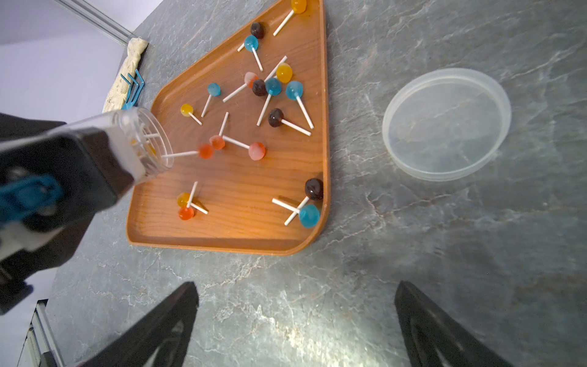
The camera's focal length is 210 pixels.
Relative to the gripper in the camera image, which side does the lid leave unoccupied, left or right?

left

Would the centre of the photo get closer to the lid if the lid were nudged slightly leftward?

yes

